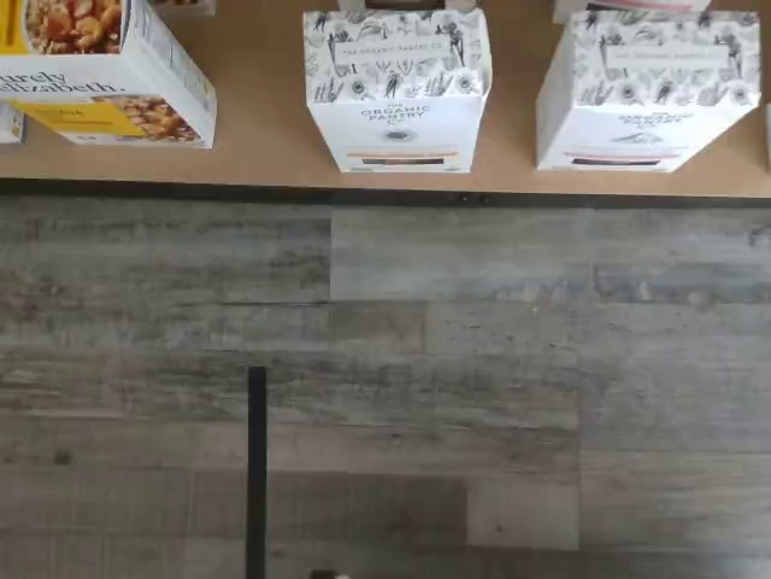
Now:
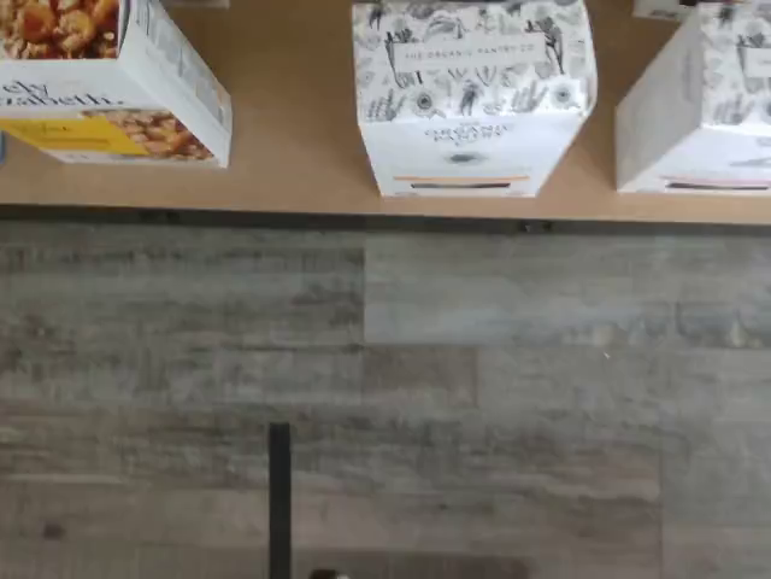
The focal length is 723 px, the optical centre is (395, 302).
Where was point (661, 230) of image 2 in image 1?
[582, 203]
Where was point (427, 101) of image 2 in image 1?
[360, 87]
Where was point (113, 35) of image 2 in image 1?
[117, 35]
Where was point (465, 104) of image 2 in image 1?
[390, 89]
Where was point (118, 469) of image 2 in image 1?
[120, 406]
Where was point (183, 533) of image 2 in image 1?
[175, 460]
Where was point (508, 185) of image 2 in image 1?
[442, 160]
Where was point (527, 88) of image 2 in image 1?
[437, 77]
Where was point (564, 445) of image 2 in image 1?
[498, 384]
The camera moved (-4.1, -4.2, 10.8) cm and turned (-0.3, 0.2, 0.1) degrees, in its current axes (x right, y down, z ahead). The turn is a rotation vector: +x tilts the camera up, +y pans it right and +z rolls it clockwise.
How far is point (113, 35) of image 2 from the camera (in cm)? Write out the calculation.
Same point in image 1: (117, 35)
Lens distortion: small
With the camera's turn undone = (117, 35) rotated by (0.3, -0.2, -0.1) degrees = (113, 31)
Disparity in y = 31 − 35 = -4 px, too small to triangulate
Depth by eye ≈ 36.8 cm
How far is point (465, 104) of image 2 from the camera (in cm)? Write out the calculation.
Same point in image 1: (390, 89)
Lens distortion: small
With the camera's turn undone = (390, 89) rotated by (0.3, -0.2, -0.1) degrees = (387, 85)
Disparity in x = 387 − 465 = -78 px
Pixels from centre = 387 − 395 = -8 px
Depth = (focal length × move right − pixels from centre × move ahead) ÷ disparity = (723 × (-4.1) − (-8) × 10.8) ÷ (-78) = (-2964.3 − (-86.4)) ÷ (-78) = -2877.9 ÷ (-78) = 36.9 cm
